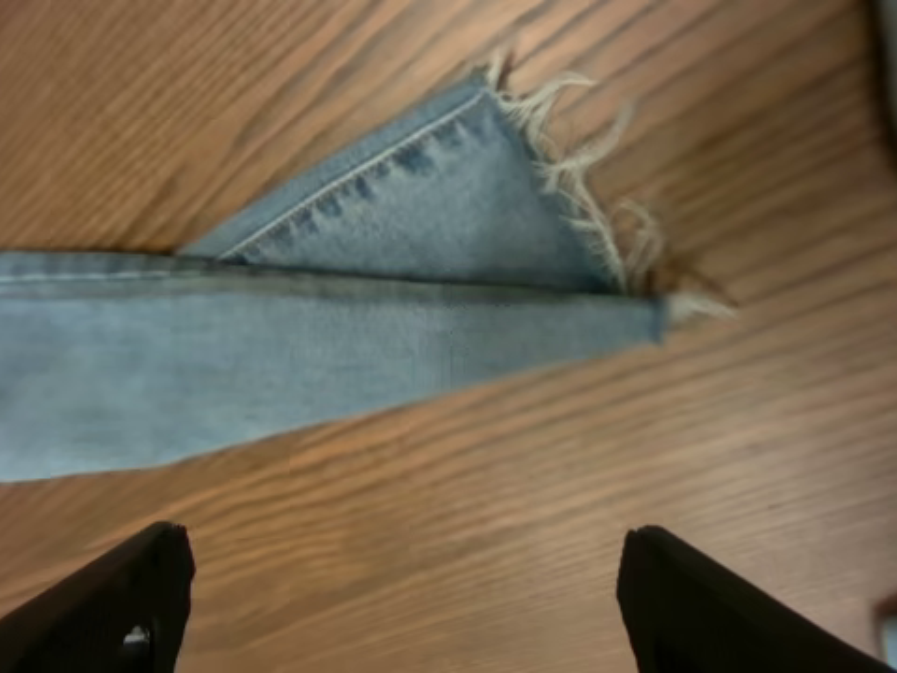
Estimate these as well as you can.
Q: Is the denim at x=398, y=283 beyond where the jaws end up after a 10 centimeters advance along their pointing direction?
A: yes
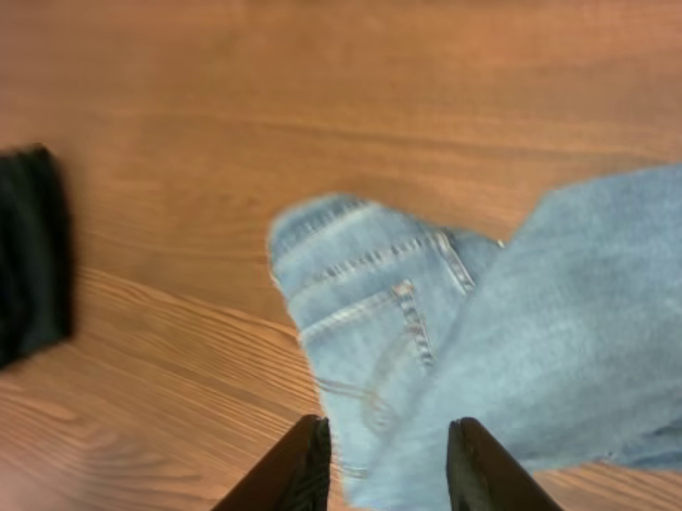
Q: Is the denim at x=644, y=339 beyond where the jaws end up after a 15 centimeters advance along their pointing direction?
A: yes
